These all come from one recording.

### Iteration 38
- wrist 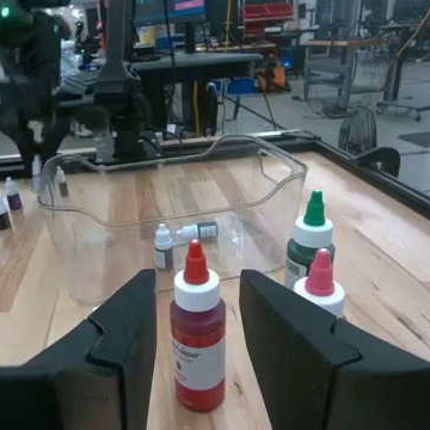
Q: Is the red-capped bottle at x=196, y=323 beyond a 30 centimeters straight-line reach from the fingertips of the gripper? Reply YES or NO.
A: NO.
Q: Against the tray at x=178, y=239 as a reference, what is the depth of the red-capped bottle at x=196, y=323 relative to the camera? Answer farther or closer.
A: closer
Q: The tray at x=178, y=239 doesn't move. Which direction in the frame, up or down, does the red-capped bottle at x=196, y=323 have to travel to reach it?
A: up

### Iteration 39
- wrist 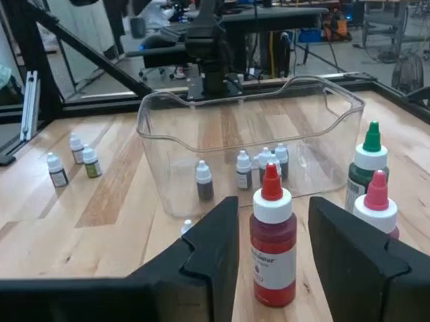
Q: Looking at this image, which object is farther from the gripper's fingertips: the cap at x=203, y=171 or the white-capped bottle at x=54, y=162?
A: white-capped bottle

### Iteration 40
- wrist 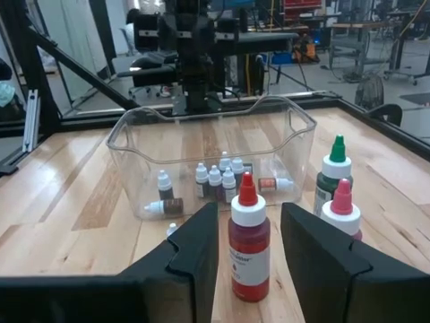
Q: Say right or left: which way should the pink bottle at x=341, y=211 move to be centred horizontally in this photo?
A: left
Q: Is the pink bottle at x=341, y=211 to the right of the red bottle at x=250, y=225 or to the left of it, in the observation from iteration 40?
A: right
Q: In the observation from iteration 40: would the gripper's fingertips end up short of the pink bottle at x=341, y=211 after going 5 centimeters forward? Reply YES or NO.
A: YES.
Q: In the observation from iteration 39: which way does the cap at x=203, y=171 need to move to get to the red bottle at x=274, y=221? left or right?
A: right
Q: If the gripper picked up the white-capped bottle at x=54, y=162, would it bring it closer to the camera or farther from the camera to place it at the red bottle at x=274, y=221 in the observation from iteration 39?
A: closer
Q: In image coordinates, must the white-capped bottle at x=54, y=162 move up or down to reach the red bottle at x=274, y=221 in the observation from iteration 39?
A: down
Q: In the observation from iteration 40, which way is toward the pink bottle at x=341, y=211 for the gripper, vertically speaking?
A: down
